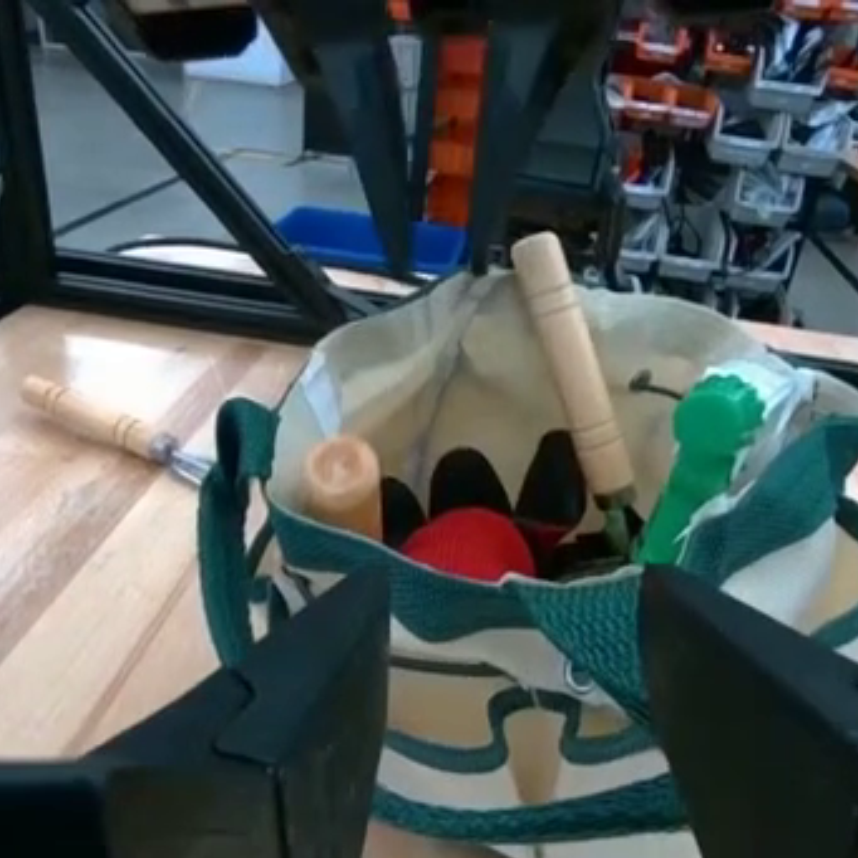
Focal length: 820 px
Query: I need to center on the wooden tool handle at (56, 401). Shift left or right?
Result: left
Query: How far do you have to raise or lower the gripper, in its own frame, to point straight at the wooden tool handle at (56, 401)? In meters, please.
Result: down by 0.068
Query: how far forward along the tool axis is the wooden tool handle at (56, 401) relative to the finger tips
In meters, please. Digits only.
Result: 0.318
